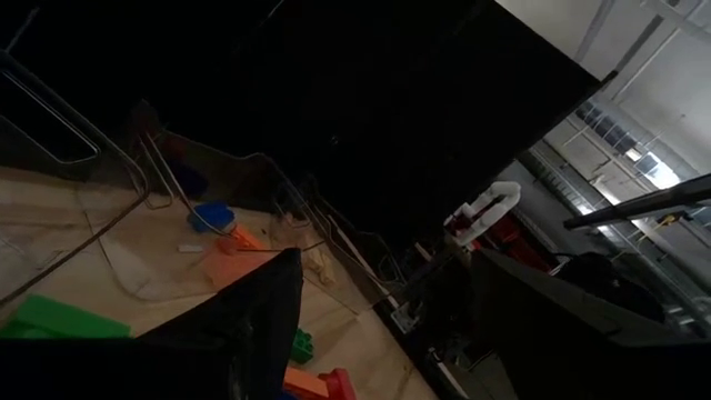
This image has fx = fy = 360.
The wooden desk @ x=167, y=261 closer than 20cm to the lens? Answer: no
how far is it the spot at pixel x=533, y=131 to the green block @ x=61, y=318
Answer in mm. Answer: 1347mm
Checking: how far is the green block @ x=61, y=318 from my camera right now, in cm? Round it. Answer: 23cm
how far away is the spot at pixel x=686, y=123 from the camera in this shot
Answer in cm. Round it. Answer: 269cm
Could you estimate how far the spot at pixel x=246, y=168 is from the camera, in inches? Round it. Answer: 21in
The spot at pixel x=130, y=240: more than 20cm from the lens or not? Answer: yes
